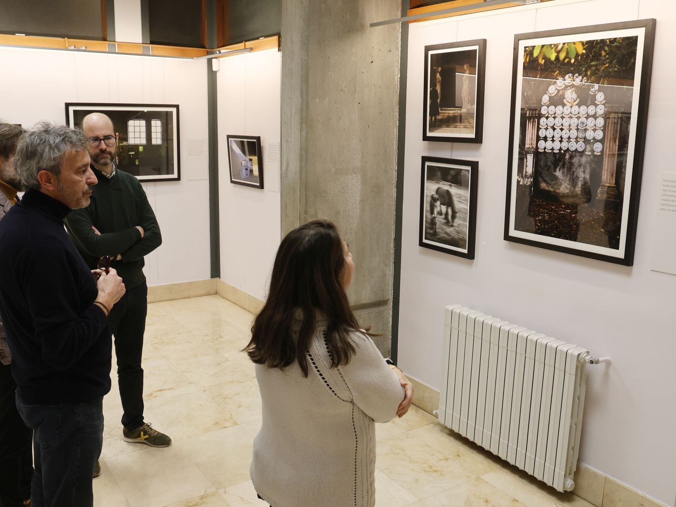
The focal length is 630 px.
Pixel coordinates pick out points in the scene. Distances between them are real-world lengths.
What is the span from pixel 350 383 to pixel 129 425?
3.04 meters

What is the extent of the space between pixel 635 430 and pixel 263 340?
103 inches

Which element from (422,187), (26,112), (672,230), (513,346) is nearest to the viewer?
(672,230)

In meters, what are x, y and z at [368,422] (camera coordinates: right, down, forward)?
(0.11, 0.58, 2.18)

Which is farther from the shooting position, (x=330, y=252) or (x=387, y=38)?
(x=387, y=38)

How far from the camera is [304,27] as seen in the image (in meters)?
4.55

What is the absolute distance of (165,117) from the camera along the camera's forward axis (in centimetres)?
785

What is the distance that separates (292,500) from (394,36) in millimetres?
3838

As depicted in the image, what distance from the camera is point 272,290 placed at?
6.83 feet

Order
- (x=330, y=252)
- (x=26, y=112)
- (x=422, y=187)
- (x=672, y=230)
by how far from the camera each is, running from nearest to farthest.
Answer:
(x=330, y=252) → (x=672, y=230) → (x=422, y=187) → (x=26, y=112)

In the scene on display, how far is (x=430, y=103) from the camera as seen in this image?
4.72m

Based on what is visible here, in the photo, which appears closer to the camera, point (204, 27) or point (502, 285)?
point (502, 285)

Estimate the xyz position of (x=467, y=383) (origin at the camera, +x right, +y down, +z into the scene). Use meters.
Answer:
(0.92, 0.93, 4.53)

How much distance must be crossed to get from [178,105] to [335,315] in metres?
6.56

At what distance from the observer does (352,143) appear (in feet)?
16.2

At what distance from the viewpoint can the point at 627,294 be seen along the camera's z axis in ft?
11.9

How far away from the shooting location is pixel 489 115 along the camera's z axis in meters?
4.33

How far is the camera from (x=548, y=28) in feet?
12.8

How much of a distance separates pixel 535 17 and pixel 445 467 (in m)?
3.00

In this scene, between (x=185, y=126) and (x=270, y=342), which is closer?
(x=270, y=342)

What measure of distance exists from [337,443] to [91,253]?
2.46 metres

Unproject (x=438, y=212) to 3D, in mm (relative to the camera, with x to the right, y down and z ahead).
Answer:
(755, -306, 4783)

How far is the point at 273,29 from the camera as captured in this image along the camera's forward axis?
6.78 m
